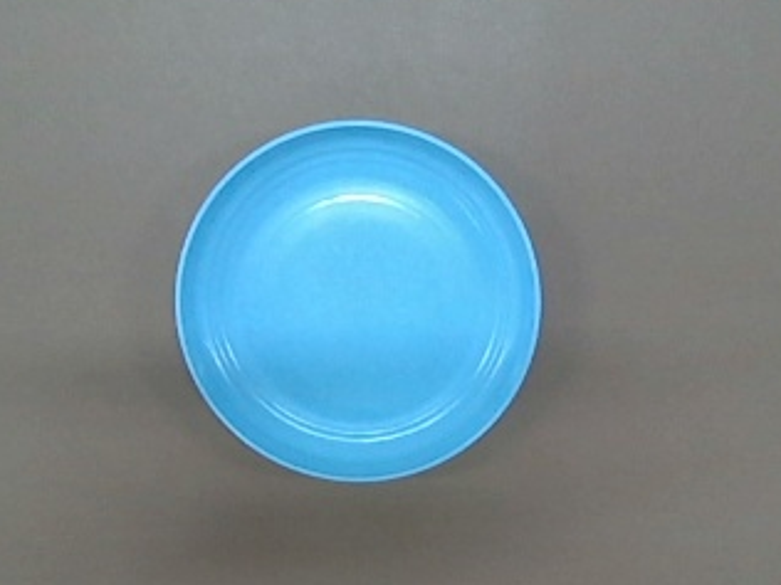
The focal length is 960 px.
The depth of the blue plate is 534 millimetres.
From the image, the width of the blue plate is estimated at 197 millimetres.
